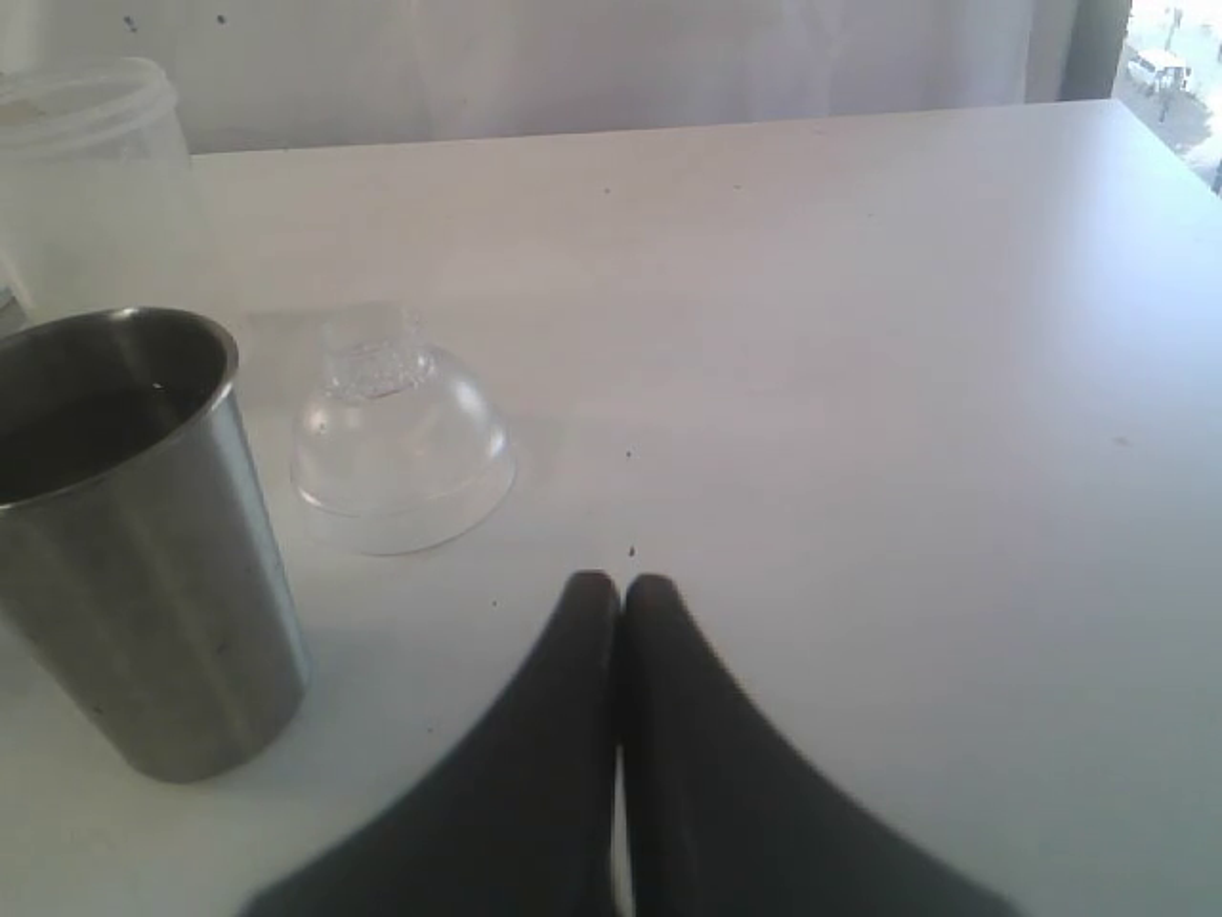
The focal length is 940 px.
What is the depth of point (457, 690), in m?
0.317
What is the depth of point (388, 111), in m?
0.796
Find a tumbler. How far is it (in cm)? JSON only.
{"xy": [134, 537], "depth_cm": 22.9}
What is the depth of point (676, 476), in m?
0.397
